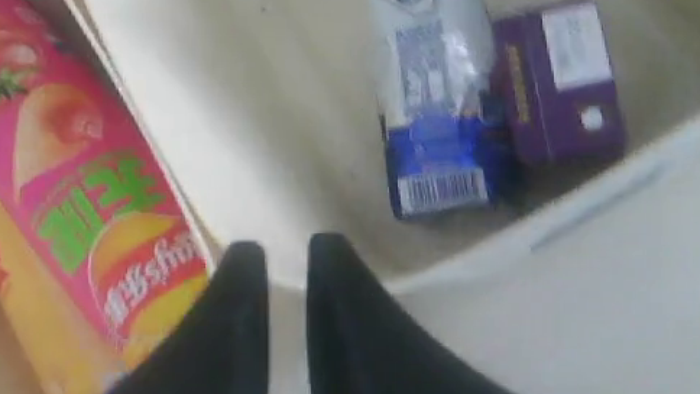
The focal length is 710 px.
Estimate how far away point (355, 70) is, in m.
0.353
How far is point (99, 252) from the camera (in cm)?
26.1
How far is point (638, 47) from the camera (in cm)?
30.1
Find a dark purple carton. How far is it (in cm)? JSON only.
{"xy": [558, 81], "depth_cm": 23.1}
